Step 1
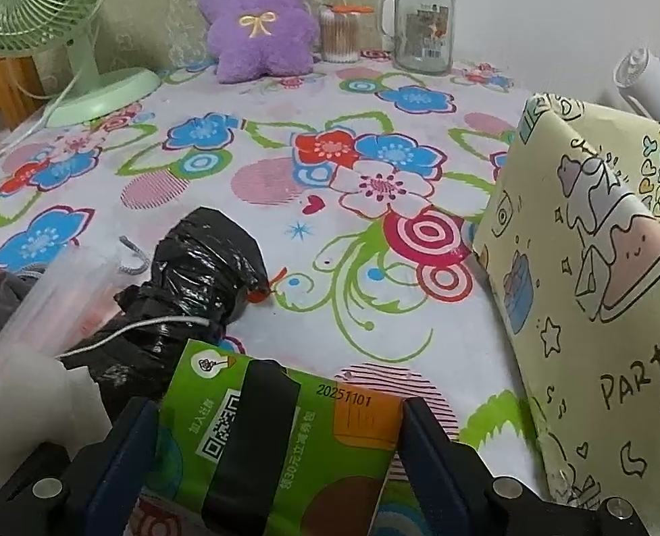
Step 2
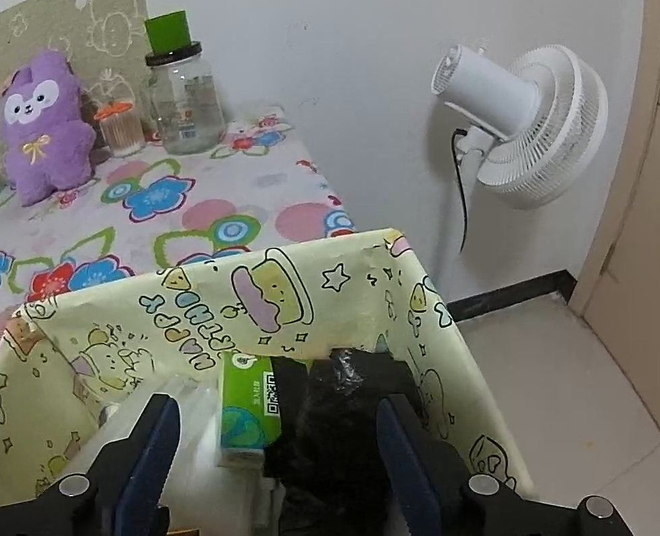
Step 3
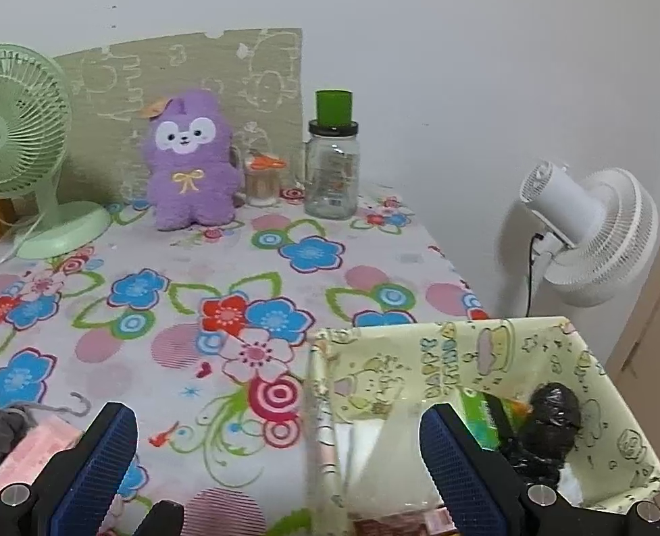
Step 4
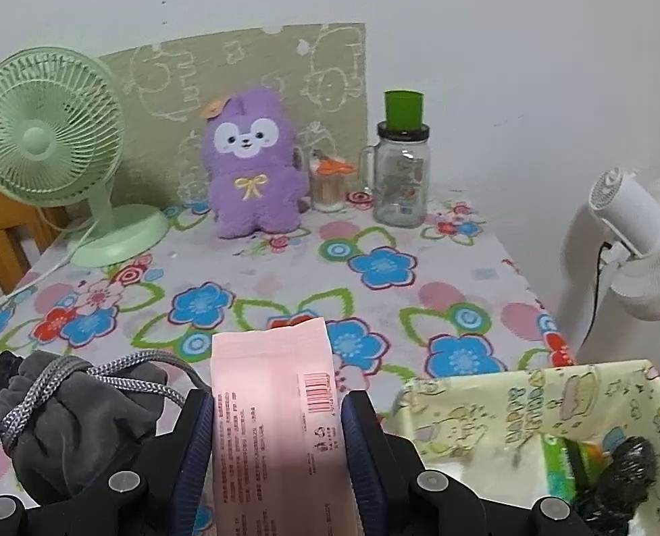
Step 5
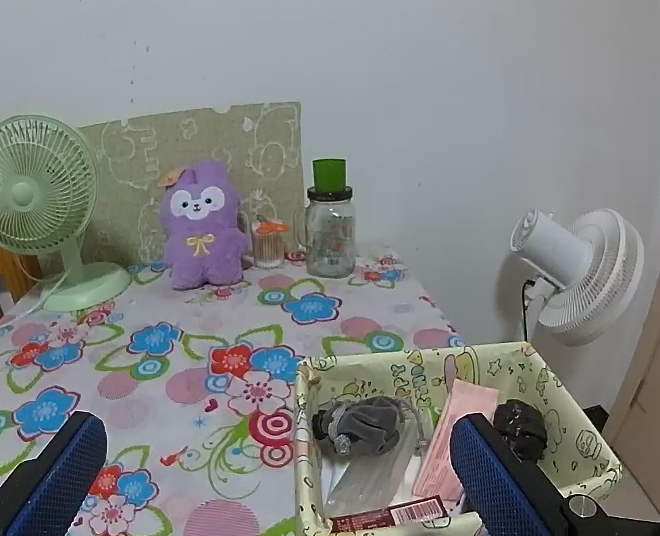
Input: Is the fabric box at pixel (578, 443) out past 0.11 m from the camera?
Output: Yes.
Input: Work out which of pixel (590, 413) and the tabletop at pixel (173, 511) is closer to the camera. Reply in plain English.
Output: Of pixel (590, 413) and the tabletop at pixel (173, 511), the shallower in depth is the tabletop at pixel (173, 511).
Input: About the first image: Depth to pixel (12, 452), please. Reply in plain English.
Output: Pixel (12, 452) is at a depth of 0.086 m.
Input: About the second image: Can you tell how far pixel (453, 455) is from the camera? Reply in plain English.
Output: The z-distance from the camera to pixel (453, 455) is 0.087 m.
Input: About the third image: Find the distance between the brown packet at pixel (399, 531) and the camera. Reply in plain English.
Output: Seen from the camera, the brown packet at pixel (399, 531) lies at a depth of 0.180 m.
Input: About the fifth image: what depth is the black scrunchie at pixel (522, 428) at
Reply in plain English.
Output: The distance between the lens and the black scrunchie at pixel (522, 428) is 0.252 m.
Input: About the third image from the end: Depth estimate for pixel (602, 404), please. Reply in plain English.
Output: Along the camera's viewing axis, pixel (602, 404) is 0.220 m out.
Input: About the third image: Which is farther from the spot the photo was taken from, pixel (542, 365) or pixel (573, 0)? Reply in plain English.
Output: Given pixel (542, 365) and pixel (573, 0), the farther one from the lens is pixel (573, 0).
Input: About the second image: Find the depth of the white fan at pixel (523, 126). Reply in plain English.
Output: The photo places the white fan at pixel (523, 126) at a depth of 0.565 m.
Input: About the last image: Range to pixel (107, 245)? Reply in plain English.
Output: As far as I can tell, pixel (107, 245) is 0.733 m from the camera.
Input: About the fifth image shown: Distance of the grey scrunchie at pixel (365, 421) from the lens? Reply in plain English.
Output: The photo places the grey scrunchie at pixel (365, 421) at a depth of 0.260 m.
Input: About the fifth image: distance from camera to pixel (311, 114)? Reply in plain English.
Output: The depth of pixel (311, 114) is 0.717 m.
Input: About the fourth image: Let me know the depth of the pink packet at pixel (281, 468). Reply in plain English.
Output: From where the picture was taken, the pink packet at pixel (281, 468) is about 0.104 m away.
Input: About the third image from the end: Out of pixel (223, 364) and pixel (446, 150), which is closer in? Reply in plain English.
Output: Between pixel (446, 150) and pixel (223, 364), the nearer to the camera turns out to be pixel (223, 364).
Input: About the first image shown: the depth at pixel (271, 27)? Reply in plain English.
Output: Pixel (271, 27) lies at roughly 0.434 m from the camera.
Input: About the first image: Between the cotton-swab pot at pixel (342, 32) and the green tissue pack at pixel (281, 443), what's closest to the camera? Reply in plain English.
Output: Checking the cotton-swab pot at pixel (342, 32) against the green tissue pack at pixel (281, 443), the one with less depth is the green tissue pack.
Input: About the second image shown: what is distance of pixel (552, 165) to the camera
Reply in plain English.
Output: The camera's distance to pixel (552, 165) comes out to 0.509 m.
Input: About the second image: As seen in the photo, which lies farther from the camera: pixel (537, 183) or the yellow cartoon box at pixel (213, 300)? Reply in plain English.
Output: Depth comparison of pixel (537, 183) and the yellow cartoon box at pixel (213, 300): the farther is pixel (537, 183).
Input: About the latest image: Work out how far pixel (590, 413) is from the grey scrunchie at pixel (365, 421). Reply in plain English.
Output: The grey scrunchie at pixel (365, 421) lies at a distance from pixel (590, 413) of about 1.362 m.
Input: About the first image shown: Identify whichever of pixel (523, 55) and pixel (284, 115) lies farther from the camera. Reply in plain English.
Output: Looking at pixel (523, 55) and pixel (284, 115), the one further back is pixel (523, 55).
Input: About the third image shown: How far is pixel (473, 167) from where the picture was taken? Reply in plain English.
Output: The camera sees pixel (473, 167) at a depth of 0.776 m.
